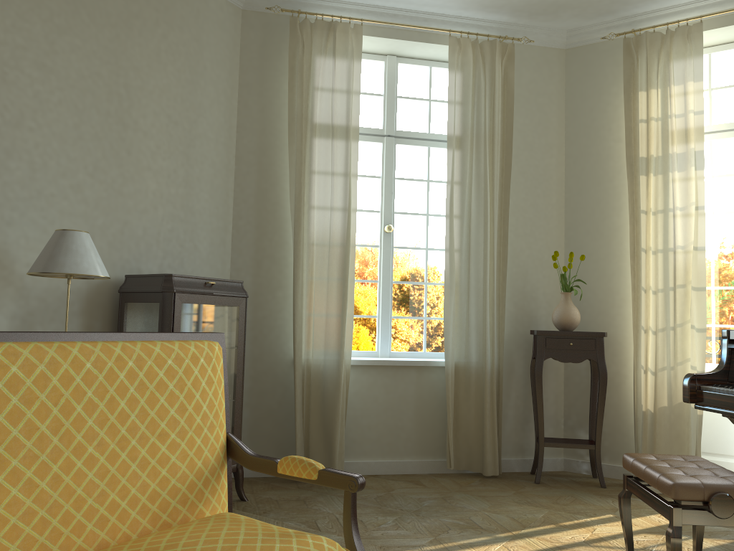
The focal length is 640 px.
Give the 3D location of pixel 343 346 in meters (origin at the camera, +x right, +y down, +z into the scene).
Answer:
(-0.17, 0.50, 4.54)

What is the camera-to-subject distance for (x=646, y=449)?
181 inches

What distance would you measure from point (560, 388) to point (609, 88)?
2.46 m

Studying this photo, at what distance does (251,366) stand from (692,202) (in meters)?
3.45

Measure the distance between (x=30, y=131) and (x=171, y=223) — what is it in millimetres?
1044

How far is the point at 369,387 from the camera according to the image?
4840mm

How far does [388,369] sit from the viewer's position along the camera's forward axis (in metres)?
4.88

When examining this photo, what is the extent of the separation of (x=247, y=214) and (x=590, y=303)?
2.79m

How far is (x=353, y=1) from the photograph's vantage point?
490 cm

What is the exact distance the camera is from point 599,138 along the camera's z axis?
516 cm

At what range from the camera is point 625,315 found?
4.95 meters

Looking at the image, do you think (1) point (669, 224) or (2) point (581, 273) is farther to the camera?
(2) point (581, 273)

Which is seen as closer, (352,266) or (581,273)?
(352,266)

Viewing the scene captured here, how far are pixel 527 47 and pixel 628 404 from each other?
2.99m

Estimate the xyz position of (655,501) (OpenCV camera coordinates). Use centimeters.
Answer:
(119, 93, 263)

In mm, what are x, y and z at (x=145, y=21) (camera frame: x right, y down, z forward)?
(-1430, -1643, 4111)

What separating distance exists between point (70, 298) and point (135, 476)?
2236 mm

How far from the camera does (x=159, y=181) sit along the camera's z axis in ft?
13.7

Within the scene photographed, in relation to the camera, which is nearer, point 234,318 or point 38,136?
point 38,136

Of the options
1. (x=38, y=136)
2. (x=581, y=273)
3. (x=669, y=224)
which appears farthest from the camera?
(x=581, y=273)

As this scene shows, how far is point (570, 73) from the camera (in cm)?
533

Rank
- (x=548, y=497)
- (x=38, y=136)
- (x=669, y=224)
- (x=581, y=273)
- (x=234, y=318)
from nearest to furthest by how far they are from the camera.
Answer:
(x=38, y=136)
(x=234, y=318)
(x=548, y=497)
(x=669, y=224)
(x=581, y=273)

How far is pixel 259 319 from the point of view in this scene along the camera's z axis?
15.5ft
